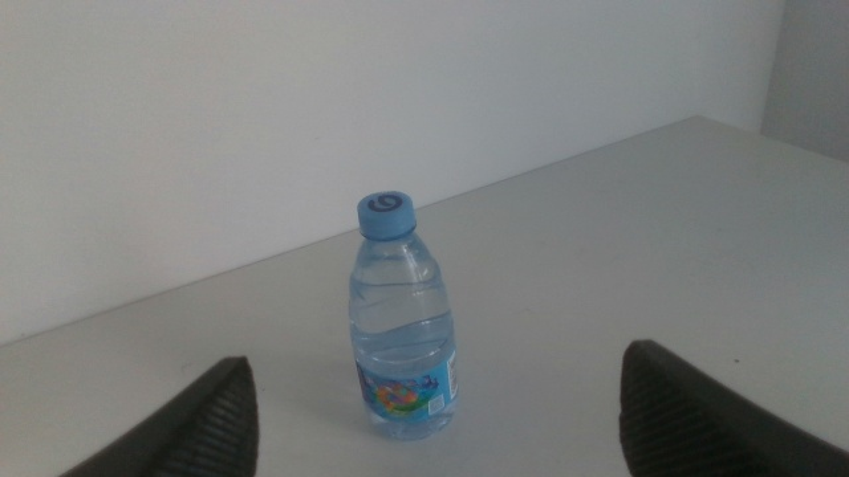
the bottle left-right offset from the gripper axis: left: 17mm
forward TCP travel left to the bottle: 208mm
